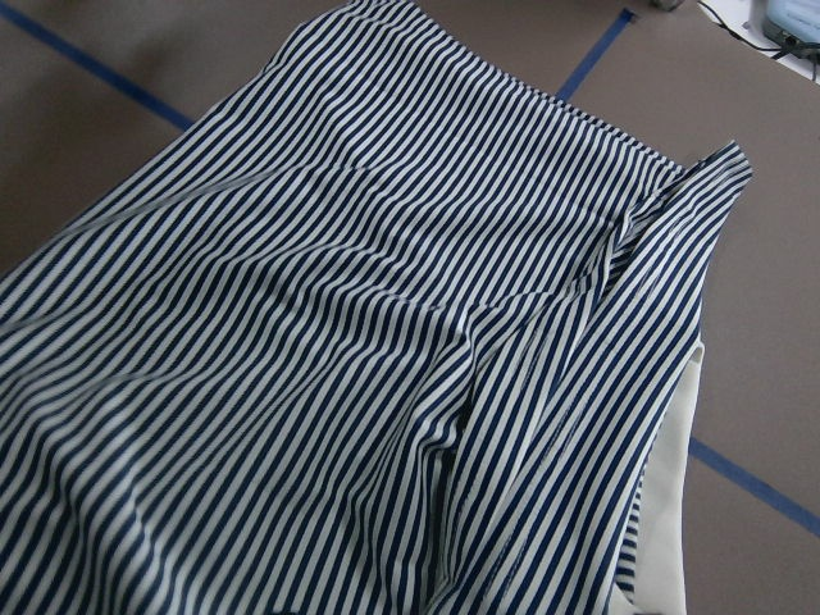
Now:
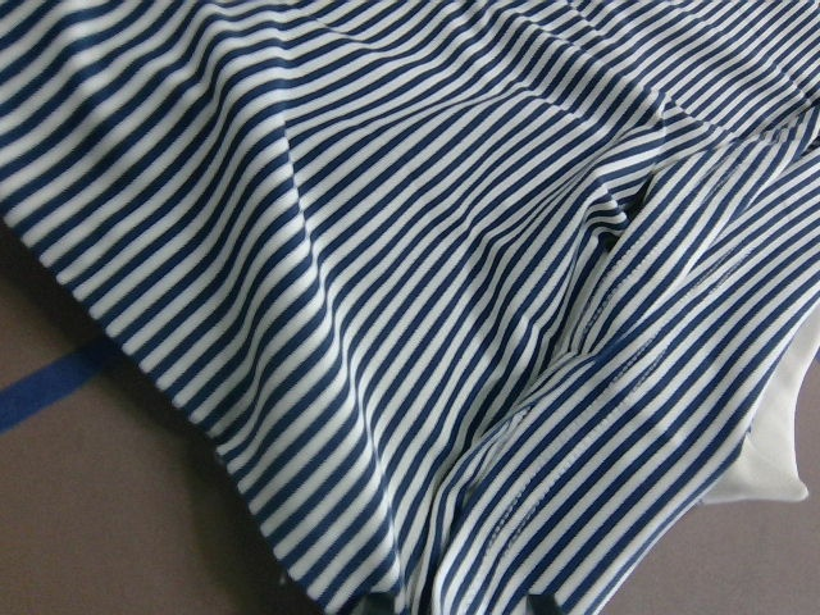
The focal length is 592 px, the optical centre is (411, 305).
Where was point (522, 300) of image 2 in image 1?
[389, 547]
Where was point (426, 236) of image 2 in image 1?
[292, 525]
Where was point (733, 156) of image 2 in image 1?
[541, 328]
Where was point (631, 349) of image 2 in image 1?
[490, 560]
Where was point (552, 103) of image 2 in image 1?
[373, 351]
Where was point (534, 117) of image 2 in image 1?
[359, 373]
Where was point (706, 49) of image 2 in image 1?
[503, 223]
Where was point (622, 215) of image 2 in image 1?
[451, 437]
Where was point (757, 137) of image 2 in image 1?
[563, 294]
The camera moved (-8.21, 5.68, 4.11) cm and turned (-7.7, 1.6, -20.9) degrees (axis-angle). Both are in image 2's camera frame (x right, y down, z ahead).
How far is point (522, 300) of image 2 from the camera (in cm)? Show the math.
Same point in image 1: (389, 547)
Lens distortion: small
Corrected for the turn = (389, 547) rotated by (7.7, -1.6, 20.9) degrees = (306, 435)
Parallax in x = 306 − 522 = -216 px
Pixels from centre = 306 − 411 = -105 px
Depth = (focal length × move right − pixels from centre × move ahead) / parallax = (592 × (-8.21) − (-105) × 4.11) / (-216) = (-4860.32 − (-431.55)) / (-216) = -4428.77 / (-216) = 20.5 cm
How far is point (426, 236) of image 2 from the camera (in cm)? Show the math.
Same point in image 1: (292, 525)
Lens distortion: small
Corrected for the turn = (292, 525) rotated by (7.7, -1.6, 20.9) degrees = (225, 384)
Parallax in x = 225 − 426 = -201 px
Pixels from centre = 225 − 411 = -186 px
Depth = (focal length × move right − pixels from centre × move ahead) / parallax = (592 × (-8.21) − (-186) × 4.11) / (-201) = (-4860.32 − (-764.46)) / (-201) = -4095.86 / (-201) = 20.4 cm
